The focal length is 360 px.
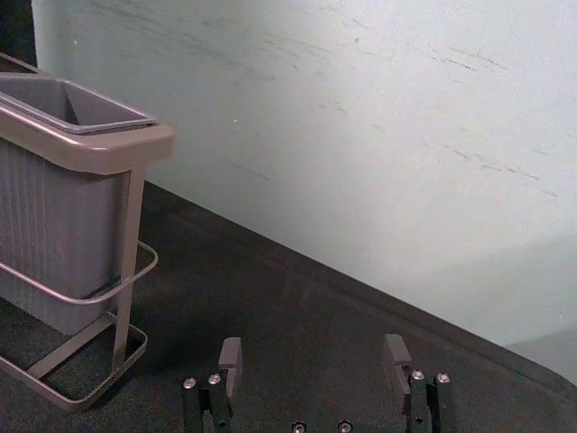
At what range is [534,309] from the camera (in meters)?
0.67

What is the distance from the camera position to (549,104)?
21.23 inches

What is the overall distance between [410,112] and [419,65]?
0.245 ft

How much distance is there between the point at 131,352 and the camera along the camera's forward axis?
0.800 ft

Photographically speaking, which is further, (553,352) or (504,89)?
(553,352)

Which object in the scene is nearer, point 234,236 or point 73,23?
point 234,236

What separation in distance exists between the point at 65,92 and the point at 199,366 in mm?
195

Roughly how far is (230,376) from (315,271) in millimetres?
267

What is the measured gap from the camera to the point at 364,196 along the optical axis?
68.9cm

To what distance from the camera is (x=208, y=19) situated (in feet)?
2.15

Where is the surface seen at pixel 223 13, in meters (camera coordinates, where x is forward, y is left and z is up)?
(0.644, 0.118, 0.373)

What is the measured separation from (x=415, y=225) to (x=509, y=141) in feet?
0.69

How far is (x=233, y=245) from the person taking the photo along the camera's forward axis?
1.291 ft

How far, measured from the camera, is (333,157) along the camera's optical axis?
2.231 feet

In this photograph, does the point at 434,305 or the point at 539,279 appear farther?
the point at 434,305

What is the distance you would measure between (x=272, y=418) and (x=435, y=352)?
179 mm

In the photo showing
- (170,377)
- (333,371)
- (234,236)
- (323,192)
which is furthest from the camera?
(323,192)

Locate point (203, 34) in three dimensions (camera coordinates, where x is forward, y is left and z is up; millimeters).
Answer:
(672, 161, 348)

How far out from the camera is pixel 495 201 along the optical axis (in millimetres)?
617

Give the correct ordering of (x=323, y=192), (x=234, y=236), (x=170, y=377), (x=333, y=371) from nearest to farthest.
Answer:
(x=170, y=377)
(x=333, y=371)
(x=234, y=236)
(x=323, y=192)

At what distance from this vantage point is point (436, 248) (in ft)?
2.24

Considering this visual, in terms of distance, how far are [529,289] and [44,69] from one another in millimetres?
1144

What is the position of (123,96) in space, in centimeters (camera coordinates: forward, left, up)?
(78.5, 36.7, 27.0)
